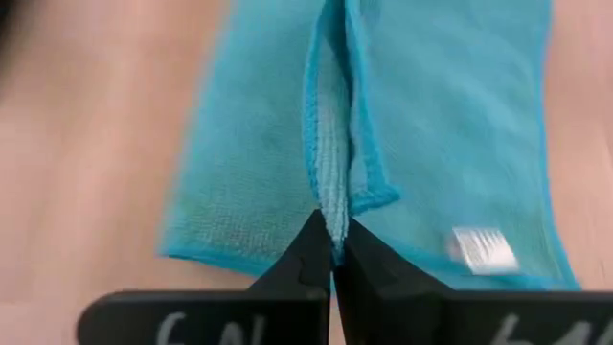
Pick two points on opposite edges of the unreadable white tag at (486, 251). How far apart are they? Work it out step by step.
Physical size ≈ 2.2 cm
Edge pixels: (486, 228), (486, 274)
Size in pixels = 274 - 228 = 46 px
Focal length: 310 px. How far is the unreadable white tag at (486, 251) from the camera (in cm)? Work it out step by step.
Distance = focal length * physical size / size in pixels = 310 * 2.2 / 46 = 14.8 cm
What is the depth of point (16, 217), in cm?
13.5
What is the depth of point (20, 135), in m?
0.144
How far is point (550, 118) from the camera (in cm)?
17.7
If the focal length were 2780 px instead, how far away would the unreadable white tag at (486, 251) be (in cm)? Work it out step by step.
Distance = focal length * physical size / size in pixels = 2780 * 2.2 / 46 = 133.0 cm
